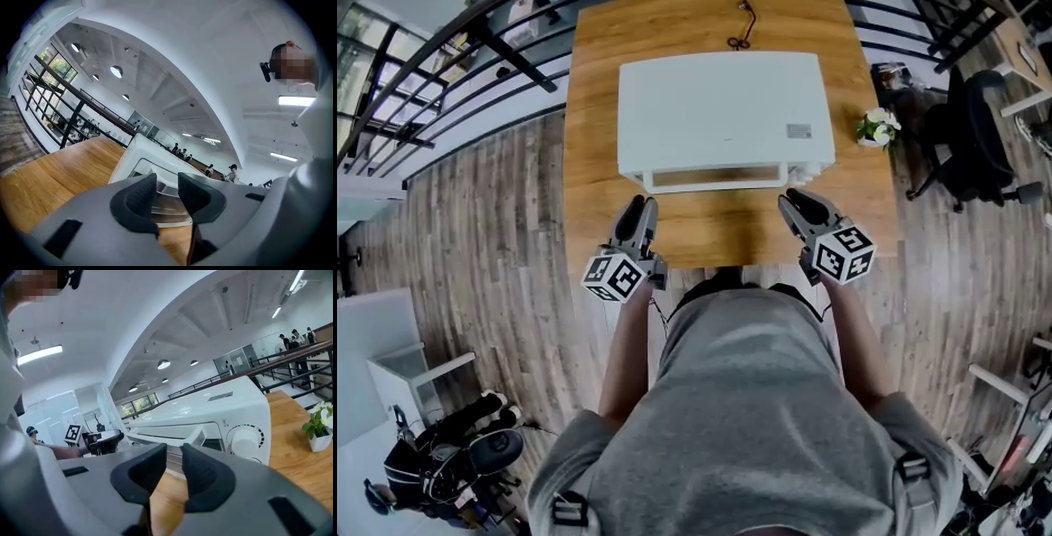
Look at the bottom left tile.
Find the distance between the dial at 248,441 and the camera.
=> 0.3 feet.
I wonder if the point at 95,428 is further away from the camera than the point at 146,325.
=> Yes.
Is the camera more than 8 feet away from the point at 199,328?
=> Yes.
